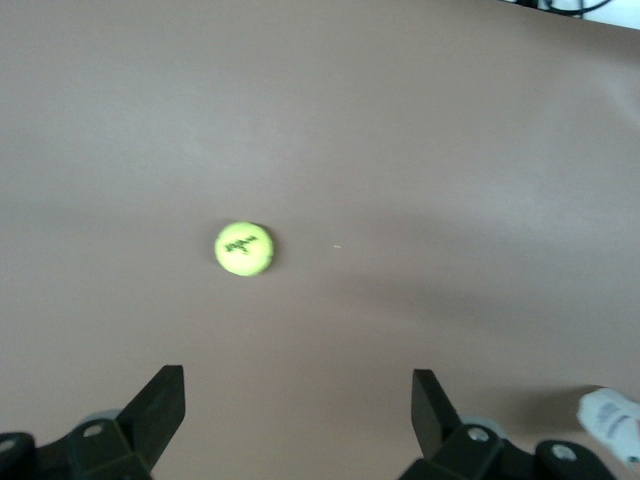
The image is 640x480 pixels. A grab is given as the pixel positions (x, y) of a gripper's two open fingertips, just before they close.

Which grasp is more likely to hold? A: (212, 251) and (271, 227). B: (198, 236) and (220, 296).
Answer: A

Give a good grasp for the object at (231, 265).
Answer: [[223, 221], [267, 274]]

